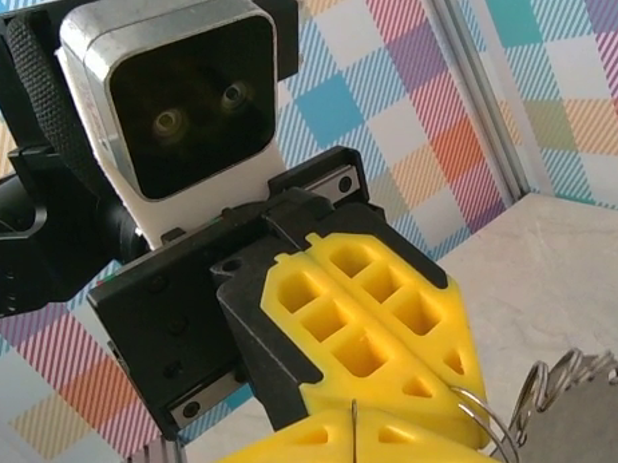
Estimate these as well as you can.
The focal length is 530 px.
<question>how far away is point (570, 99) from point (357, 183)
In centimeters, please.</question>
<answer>66.3 centimeters</answer>
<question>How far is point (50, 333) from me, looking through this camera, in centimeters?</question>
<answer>75.9 centimeters</answer>
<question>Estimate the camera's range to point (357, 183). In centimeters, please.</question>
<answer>18.9 centimeters</answer>
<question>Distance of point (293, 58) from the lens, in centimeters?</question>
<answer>14.9 centimeters</answer>
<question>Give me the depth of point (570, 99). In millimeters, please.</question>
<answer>723 millimeters</answer>
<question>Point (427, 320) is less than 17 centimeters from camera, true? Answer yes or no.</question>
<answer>yes</answer>
